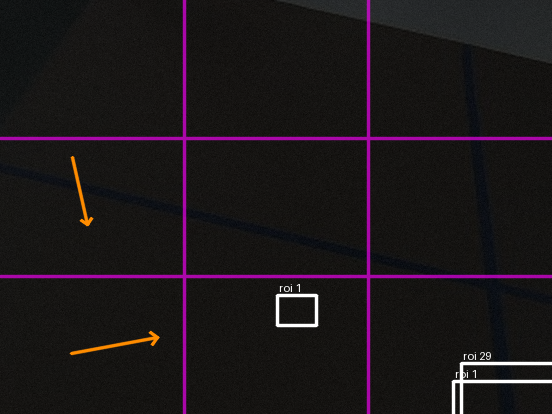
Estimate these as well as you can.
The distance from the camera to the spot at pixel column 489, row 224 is 0.674m.
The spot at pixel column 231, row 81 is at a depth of 0.766m.
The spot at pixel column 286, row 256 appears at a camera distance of 0.596m.
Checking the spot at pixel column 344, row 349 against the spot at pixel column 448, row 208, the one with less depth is the spot at pixel column 344, row 349.
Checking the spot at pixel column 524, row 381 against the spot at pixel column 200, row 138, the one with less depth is the spot at pixel column 524, row 381.
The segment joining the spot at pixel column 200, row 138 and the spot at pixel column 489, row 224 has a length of 0.246m.
